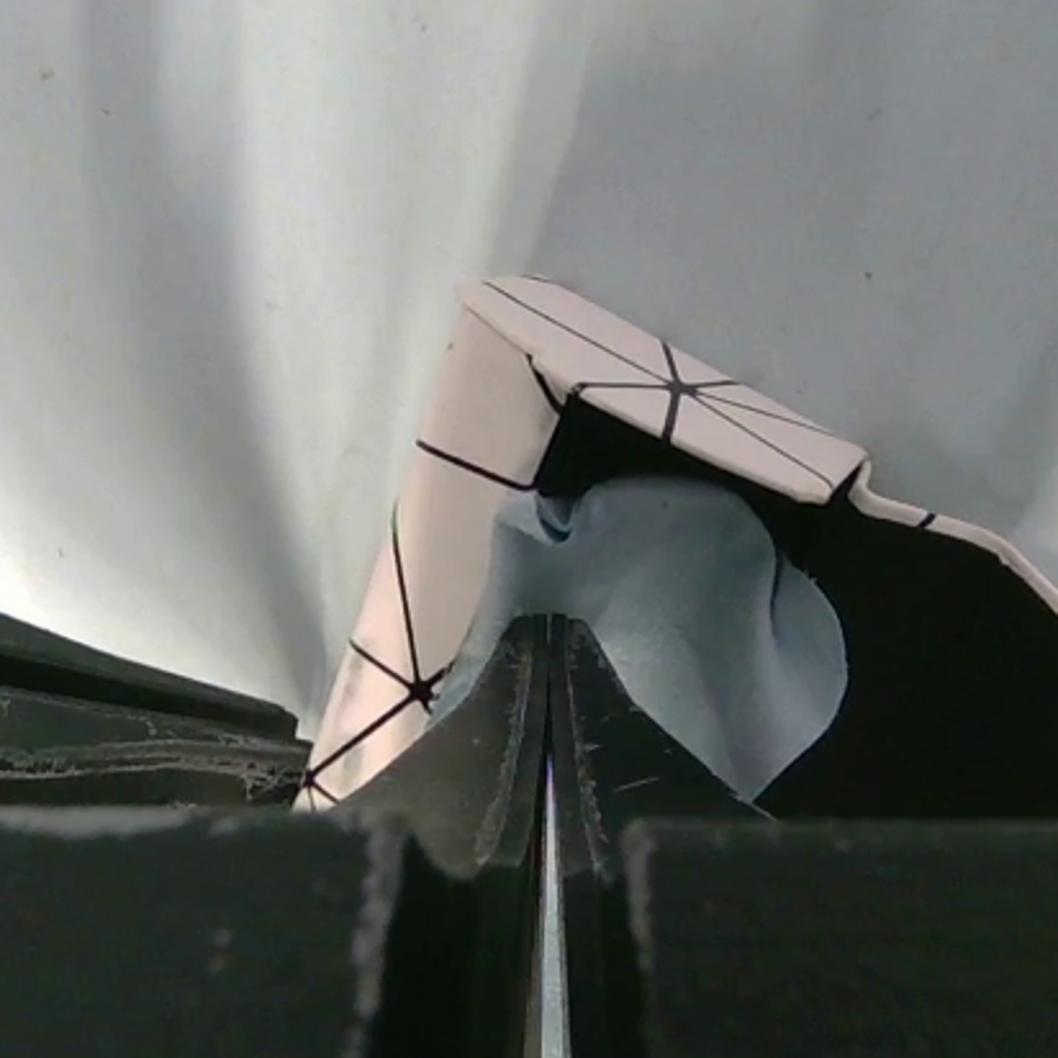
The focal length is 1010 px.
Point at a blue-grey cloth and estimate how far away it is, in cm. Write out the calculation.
Location: (720, 635)
Opposite edges: (491, 570), (845, 677)
Size in pixels = √((845 - 491)² + (677 - 570)²) = 370 px
Real size ≈ 4.7 cm
Depth = focal length × real size / size in pixels = 1010 × 4.7 / 370 = 12.8 cm
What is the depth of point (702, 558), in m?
0.131
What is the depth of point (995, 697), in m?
0.119
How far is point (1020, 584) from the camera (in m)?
0.119
